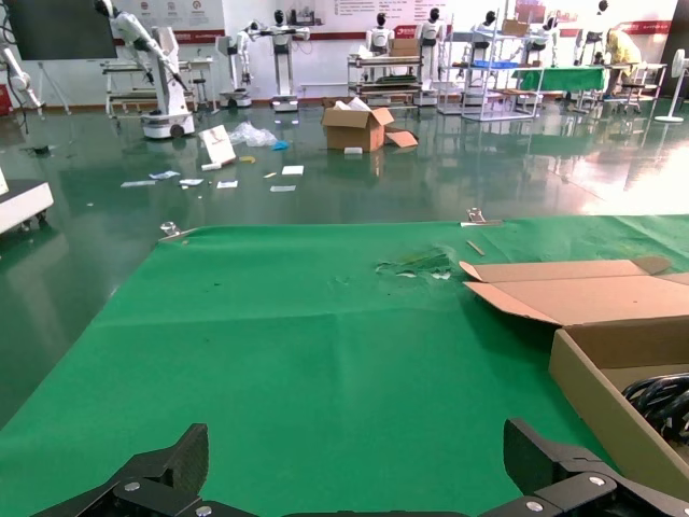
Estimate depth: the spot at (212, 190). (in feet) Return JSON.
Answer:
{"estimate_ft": 10.6}
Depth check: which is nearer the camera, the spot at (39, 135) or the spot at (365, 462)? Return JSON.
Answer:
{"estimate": "spot at (365, 462)"}
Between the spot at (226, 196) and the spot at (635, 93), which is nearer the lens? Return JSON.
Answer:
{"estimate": "spot at (226, 196)"}
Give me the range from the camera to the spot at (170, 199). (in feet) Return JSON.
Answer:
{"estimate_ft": 10.0}
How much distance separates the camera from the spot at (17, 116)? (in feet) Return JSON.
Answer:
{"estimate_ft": 16.8}
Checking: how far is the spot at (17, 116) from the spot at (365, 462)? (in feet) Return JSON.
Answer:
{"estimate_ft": 21.3}
